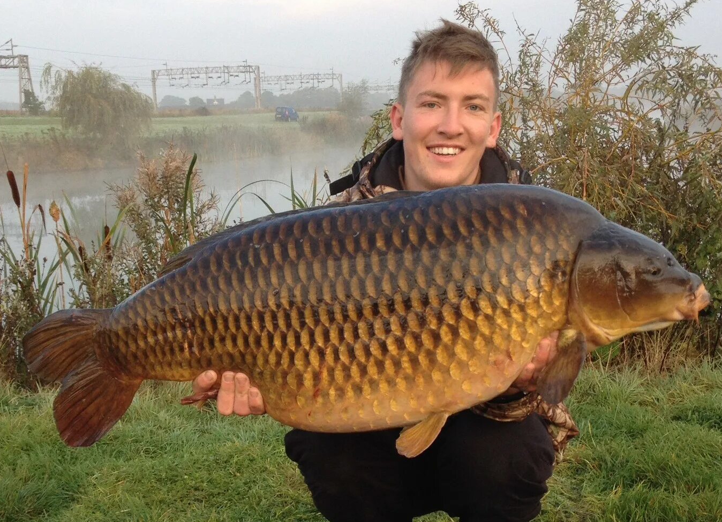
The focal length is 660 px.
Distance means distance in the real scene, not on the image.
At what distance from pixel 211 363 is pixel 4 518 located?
1.30 meters

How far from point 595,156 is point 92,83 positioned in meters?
8.53

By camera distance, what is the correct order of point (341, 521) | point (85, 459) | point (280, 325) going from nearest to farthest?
point (280, 325)
point (341, 521)
point (85, 459)

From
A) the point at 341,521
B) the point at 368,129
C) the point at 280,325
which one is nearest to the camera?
the point at 280,325

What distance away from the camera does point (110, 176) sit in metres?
10.4

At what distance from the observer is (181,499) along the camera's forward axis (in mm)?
2128

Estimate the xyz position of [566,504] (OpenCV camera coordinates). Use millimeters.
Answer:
(612, 724, 1974)

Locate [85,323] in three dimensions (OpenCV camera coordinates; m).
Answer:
(-0.55, 0.12, 1.33)

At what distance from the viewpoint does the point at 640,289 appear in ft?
3.68

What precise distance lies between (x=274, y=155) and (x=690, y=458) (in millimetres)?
10010

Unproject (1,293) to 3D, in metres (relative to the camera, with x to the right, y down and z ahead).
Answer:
(-1.96, 0.18, 3.61)

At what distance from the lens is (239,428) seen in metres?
2.62

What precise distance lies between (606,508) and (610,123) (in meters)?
2.15

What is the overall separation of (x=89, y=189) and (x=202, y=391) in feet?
32.4

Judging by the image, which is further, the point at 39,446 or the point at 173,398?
the point at 173,398

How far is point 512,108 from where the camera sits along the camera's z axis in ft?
11.4

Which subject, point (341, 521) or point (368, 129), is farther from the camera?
point (368, 129)

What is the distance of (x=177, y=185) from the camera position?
12.6 ft

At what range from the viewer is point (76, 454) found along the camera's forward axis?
2.45m

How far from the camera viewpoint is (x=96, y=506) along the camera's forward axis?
6.80 feet

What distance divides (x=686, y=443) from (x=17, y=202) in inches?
122

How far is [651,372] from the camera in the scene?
3.09m
